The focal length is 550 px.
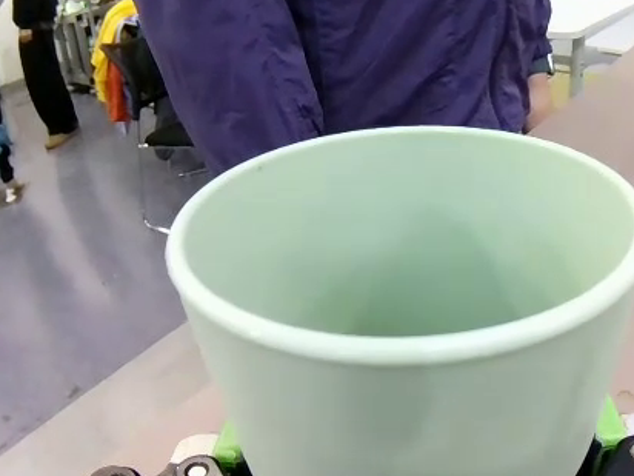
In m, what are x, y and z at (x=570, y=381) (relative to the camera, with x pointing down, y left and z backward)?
(0.020, -0.033, -0.067)

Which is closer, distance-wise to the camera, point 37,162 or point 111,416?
point 111,416

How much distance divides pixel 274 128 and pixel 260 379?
1.098 ft

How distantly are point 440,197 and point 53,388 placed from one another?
195.5cm

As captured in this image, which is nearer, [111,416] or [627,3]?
[627,3]

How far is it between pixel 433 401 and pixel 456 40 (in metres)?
0.43

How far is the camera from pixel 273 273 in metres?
0.12

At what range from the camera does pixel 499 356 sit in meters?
0.06

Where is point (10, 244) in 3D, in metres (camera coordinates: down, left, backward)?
(0.038, 1.621, -2.634)

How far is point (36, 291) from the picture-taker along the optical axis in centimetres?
222.6

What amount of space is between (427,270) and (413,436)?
68 millimetres

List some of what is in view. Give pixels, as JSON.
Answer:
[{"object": "cup", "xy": [410, 322]}]

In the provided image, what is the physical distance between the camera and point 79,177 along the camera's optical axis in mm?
3175

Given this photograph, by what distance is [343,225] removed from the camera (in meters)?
0.13

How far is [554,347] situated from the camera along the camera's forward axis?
62 mm

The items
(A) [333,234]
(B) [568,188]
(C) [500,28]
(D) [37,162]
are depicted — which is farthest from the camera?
(D) [37,162]

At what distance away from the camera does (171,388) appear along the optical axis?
5.438 ft

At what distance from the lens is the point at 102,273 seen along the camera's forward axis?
228.0 cm
